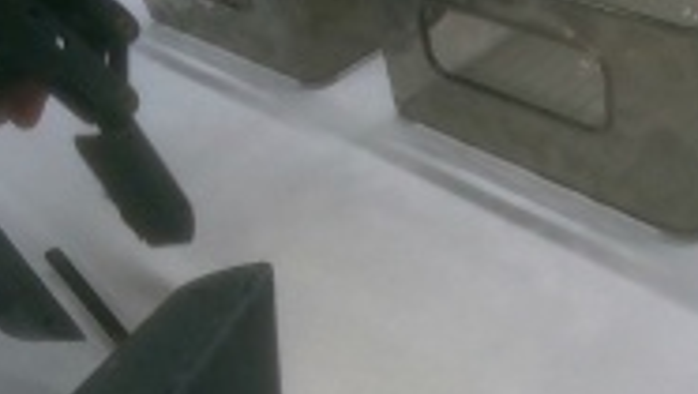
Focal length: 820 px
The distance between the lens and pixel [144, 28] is 47.8 centimeters.
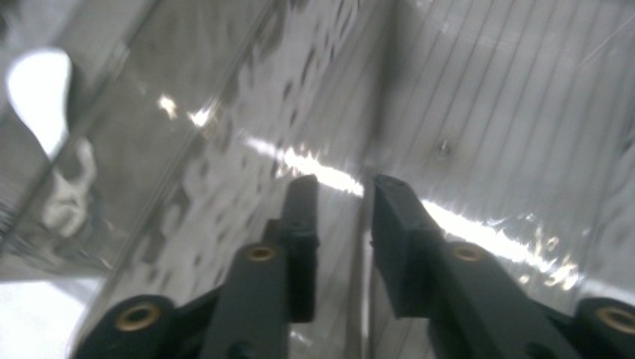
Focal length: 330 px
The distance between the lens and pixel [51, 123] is 19.3 centimeters.
